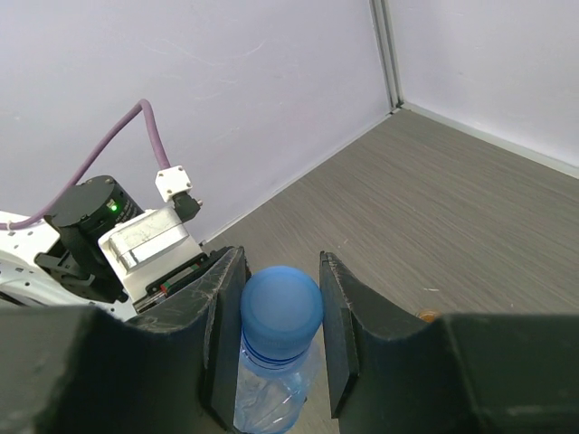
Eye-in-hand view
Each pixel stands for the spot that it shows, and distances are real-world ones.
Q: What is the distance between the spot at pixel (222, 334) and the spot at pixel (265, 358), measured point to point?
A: The 3D distance between the spot at pixel (222, 334) and the spot at pixel (265, 358) comes to 1.9 in.
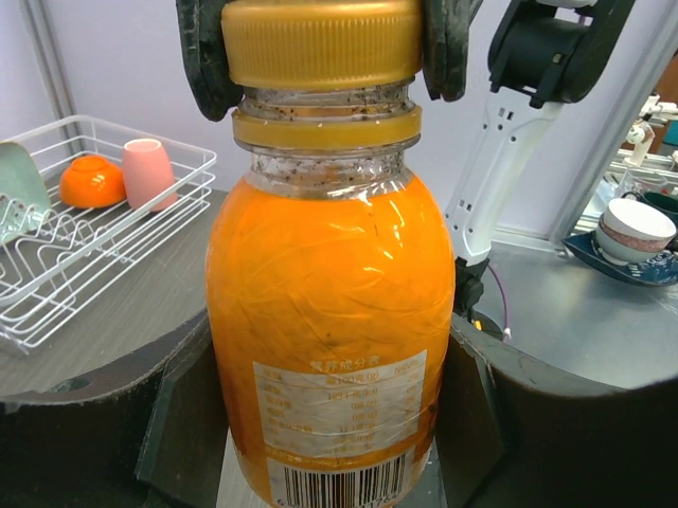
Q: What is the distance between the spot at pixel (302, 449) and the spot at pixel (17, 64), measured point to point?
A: The 3D distance between the spot at pixel (302, 449) and the spot at pixel (17, 64) comes to 36.5 in.
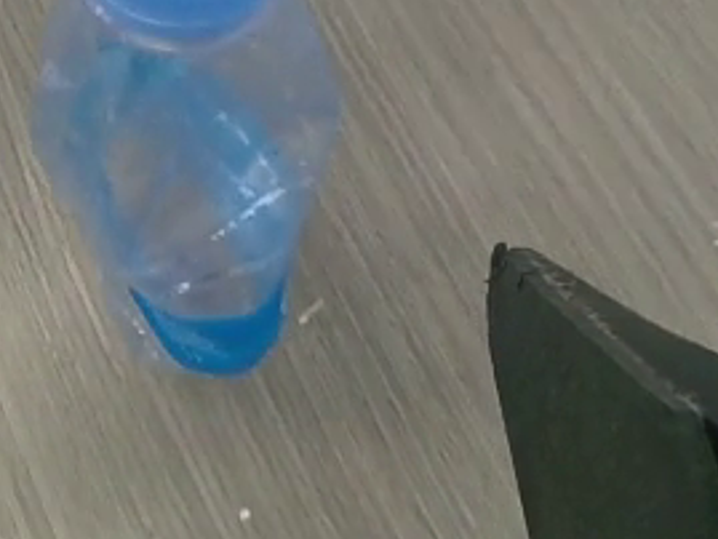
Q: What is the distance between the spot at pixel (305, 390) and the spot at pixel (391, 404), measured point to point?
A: The 3D distance between the spot at pixel (305, 390) and the spot at pixel (391, 404) comes to 1.1 in.
